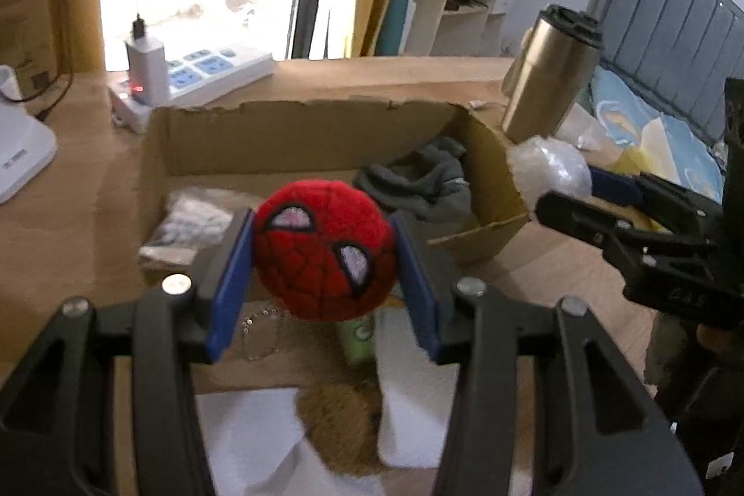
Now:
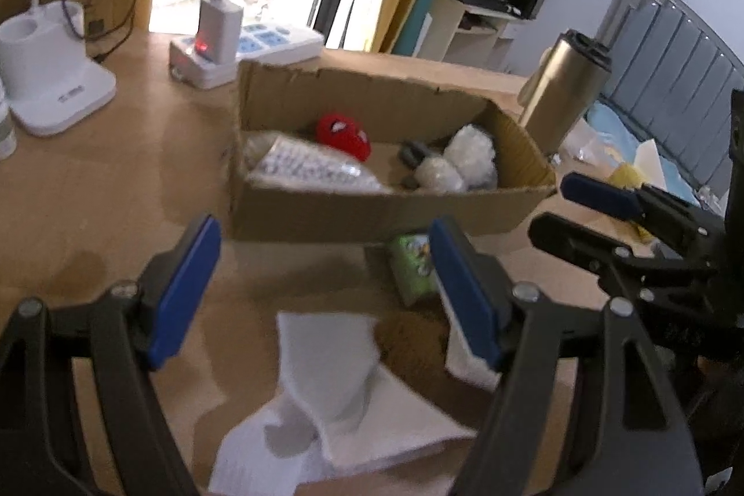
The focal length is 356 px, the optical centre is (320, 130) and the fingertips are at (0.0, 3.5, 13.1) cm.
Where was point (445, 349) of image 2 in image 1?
[377, 427]
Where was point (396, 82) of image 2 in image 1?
[338, 103]
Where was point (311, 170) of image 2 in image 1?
[213, 234]
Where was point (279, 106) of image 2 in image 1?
[208, 147]
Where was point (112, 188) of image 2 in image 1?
[53, 253]
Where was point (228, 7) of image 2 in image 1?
[150, 46]
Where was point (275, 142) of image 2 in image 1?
[176, 205]
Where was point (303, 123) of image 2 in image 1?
[239, 162]
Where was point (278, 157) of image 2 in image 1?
[179, 222]
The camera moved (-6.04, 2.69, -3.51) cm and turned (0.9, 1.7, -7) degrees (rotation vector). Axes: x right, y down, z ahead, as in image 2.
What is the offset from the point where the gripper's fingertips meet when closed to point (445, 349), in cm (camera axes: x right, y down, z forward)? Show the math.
Same point in image 1: (377, 427)
Lens distortion: too large to triangulate
Depth by eye ≈ 15.7 cm
Right of the camera ≈ 6.8 cm
Down from the camera ≈ 11.8 cm
From the fingertips = (right, down, depth) - fingertips = (6.8, 11.8, 15.7) - (0.0, 3.5, 13.1) = (6.8, 8.3, 2.6) cm
Between the fingers? no
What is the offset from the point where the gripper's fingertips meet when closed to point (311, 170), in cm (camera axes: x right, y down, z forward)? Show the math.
Same point in image 1: (213, 234)
Lens distortion: small
Corrected for the turn = (213, 234) rotated by (-0.9, -1.7, 7) degrees = (188, 226)
Parallax in x = 188 - 311 = -123 px
Pixels from centre = 188 - 320 = -132 px
Depth = (focal length * move right - pixels from centre * move ahead) / parallax = (356 * (-6.04) - (-132) * (-3.51)) / (-123) = (-2150.24 - 463.32) / (-123) = -2613.56 / (-123) = 21.2 cm
Right of the camera = (x - centre x) * depth / focal length = (311 - 320) * 21.2 / 356 = -0.5 cm
Down from the camera = (y - centre y) * depth / focal length = (170 - 130) * 21.2 / 356 = 2.4 cm
From the fingertips = (right, down, depth) - fingertips = (-0.5, 2.4, 21.2) - (0.0, 3.5, 13.1) = (-0.5, -1.1, 8.1) cm
Between the fingers? no
